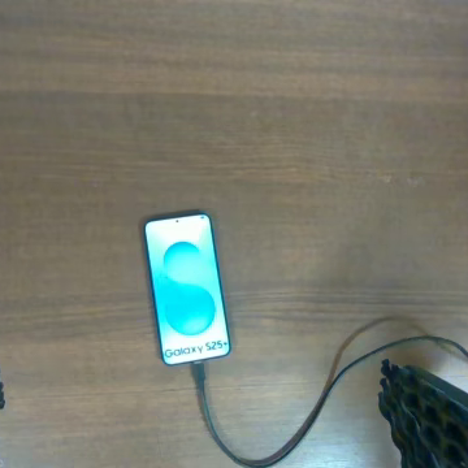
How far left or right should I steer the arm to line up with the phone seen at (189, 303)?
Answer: 0.011 meters left
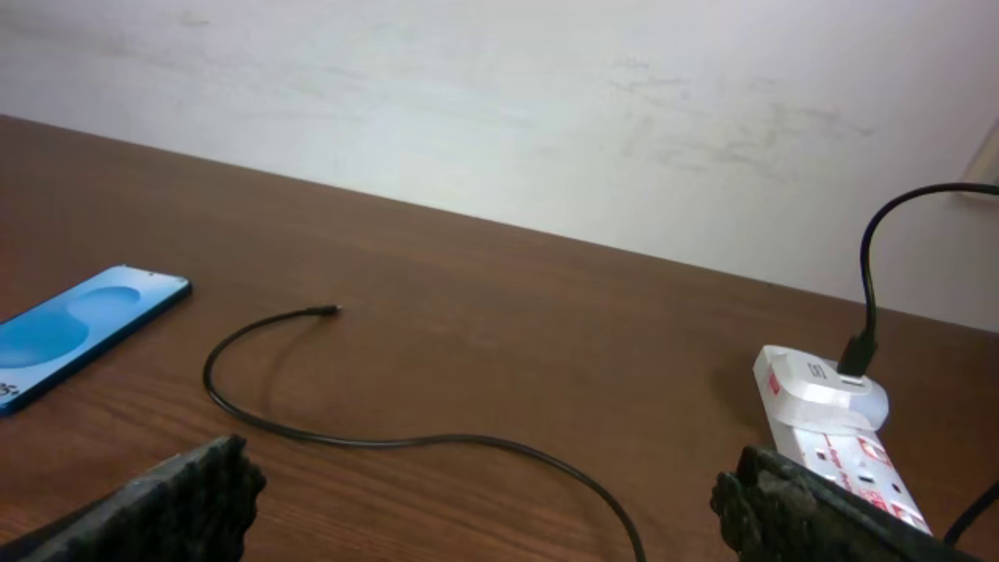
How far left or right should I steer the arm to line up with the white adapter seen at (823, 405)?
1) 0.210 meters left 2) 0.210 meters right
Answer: 2
